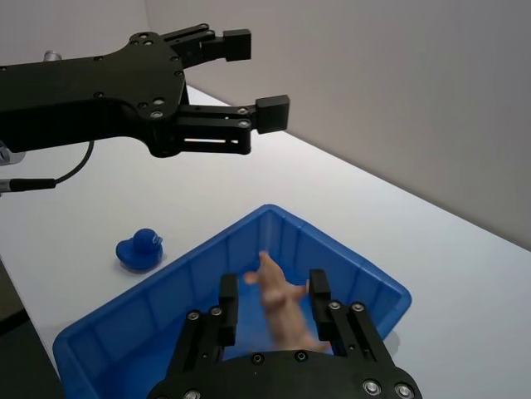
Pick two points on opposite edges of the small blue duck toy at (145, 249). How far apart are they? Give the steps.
Physical span ≈ 5.2 cm
Opposite edges: (122, 264), (161, 239)
Apparent span = √((161 - 122)² + (264 - 239)²) = 46 px
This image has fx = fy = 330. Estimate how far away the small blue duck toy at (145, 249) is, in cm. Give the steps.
Depth = focal length × physical span / apparent span = 330 × 5.2 / 46 = 37.3 cm
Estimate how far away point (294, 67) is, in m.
0.597
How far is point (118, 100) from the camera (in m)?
0.161
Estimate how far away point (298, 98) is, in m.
0.621
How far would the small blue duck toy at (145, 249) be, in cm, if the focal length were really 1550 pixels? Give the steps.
Depth = focal length × physical span / apparent span = 1550 × 5.2 / 46 = 175.2 cm
